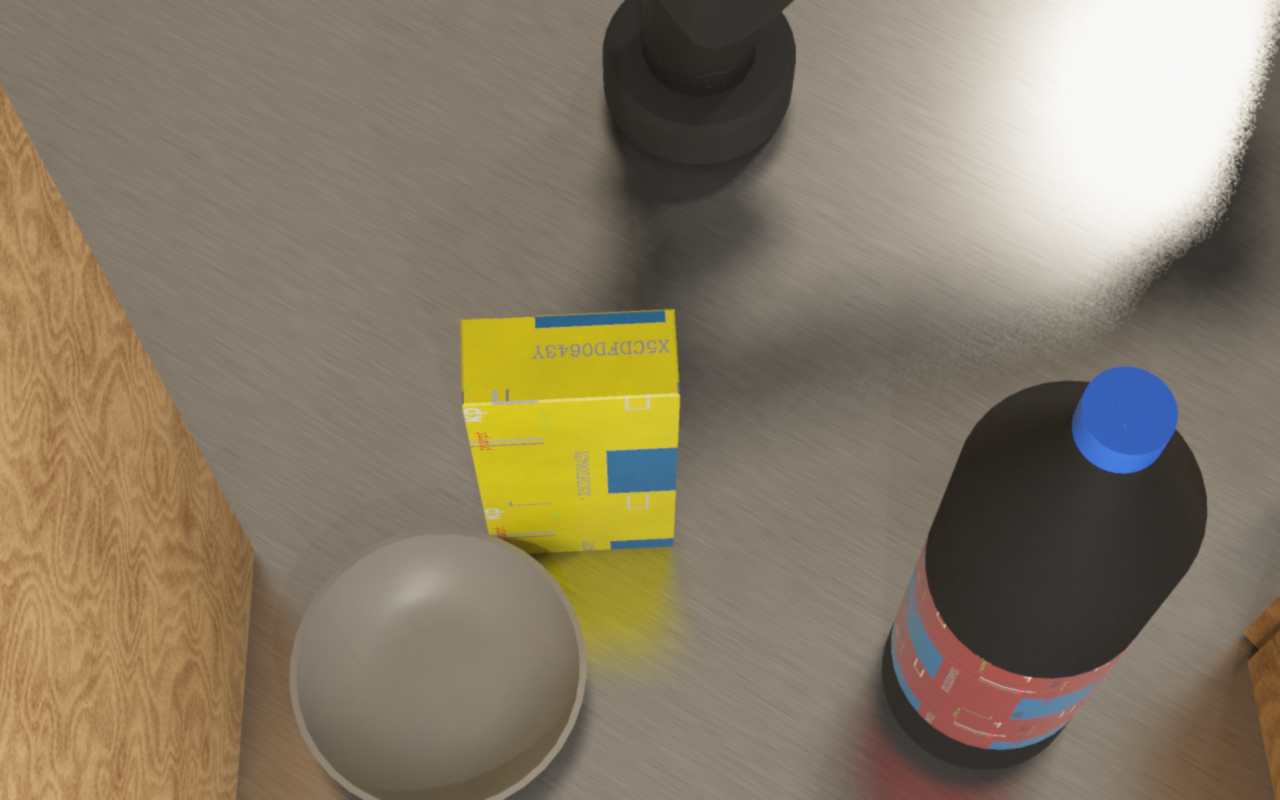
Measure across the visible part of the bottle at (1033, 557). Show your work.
Actual span ≈ 8.8 cm
Endpoints: (946, 489), (1135, 637)
Span in the image = √((1135 - 946)² + (637 - 489)²) = 240 px
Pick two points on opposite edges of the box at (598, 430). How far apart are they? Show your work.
Actual span ≈ 8.2 cm
Endpoints: (469, 437), (677, 427)
Span in the image = √((677 - 469)² + (437 - 427)²) = 208 px
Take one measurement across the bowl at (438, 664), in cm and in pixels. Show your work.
Actual span ≈ 12.9 cm
Endpoints: (290, 664), (585, 664)
Span in the image = 585 - 290 = 295 px
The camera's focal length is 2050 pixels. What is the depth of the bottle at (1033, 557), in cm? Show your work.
Distance from the camera = focal length · actual span / span in the image = 2050 · 8.8 / 240 = 75.2 cm
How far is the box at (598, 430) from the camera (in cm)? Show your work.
Distance from the camera = focal length · actual span / span in the image = 2050 · 8.2 / 208 = 80.8 cm
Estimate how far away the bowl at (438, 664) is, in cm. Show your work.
Distance from the camera = focal length · actual span / span in the image = 2050 · 12.9 / 295 = 89.6 cm
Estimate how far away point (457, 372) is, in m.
0.985
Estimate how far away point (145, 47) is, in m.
1.056
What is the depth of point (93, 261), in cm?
67.1
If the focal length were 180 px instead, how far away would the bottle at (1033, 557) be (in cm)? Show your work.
Distance from the camera = focal length · actual span / span in the image = 180 · 8.8 / 240 = 6.6 cm
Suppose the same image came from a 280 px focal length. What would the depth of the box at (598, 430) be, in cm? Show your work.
Distance from the camera = focal length · actual span / span in the image = 280 · 8.2 / 208 = 11.0 cm
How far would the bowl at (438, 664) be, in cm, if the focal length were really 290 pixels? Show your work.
Distance from the camera = focal length · actual span / span in the image = 290 · 12.9 / 295 = 12.7 cm
